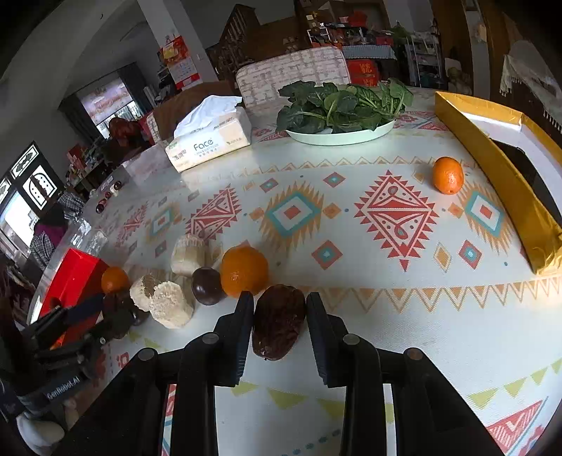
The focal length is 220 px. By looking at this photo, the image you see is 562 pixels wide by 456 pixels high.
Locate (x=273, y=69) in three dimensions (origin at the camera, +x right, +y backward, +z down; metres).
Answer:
(-0.016, -0.589, -0.618)

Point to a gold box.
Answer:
[502,175]

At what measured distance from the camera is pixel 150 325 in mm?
160

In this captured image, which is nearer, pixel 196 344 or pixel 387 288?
pixel 196 344

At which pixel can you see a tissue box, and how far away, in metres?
[211, 140], 0.300 metres

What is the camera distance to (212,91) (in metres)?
0.669

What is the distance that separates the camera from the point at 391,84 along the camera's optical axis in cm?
18.4

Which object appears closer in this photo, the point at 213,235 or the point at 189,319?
the point at 189,319

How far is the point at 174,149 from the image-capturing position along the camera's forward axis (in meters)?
0.303

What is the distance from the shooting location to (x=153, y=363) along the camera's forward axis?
2.34 inches

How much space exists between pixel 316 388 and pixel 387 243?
0.108 metres

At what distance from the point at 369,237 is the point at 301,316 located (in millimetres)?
80

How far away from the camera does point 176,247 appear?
0.558 ft

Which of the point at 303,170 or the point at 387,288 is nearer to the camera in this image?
the point at 387,288

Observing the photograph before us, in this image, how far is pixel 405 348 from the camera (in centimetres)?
9.5

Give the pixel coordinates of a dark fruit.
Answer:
(207, 286)

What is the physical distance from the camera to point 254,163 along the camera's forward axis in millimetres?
271

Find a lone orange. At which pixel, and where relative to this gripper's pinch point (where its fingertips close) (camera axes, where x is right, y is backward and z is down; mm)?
[448, 175], offset (139, 0, -91)

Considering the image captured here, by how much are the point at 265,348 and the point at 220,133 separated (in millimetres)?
302

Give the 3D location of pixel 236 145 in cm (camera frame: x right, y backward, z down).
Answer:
(-6.4, -31.0, -15.2)

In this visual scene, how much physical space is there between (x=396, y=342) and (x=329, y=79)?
802 millimetres
